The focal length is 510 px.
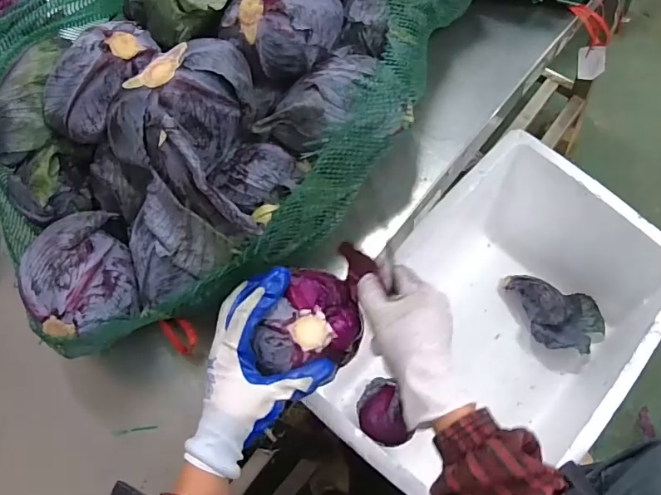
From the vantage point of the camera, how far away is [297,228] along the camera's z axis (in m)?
0.497

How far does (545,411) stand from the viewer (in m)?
0.911

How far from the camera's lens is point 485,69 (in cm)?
64.0

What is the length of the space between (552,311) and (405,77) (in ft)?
2.128

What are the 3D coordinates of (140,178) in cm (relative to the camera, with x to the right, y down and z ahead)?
(-19.8, -7.4, 50.3)

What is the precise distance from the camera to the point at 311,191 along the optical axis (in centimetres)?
48.6

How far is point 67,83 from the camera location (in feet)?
1.488

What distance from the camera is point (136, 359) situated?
543 mm

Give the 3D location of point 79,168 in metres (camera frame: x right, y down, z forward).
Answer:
(-0.302, -0.100, 0.558)

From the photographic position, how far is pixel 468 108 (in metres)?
0.614

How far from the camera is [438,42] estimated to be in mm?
671

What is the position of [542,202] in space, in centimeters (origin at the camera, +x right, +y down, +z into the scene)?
(39.0, -9.0, 88.8)

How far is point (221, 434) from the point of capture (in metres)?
0.396
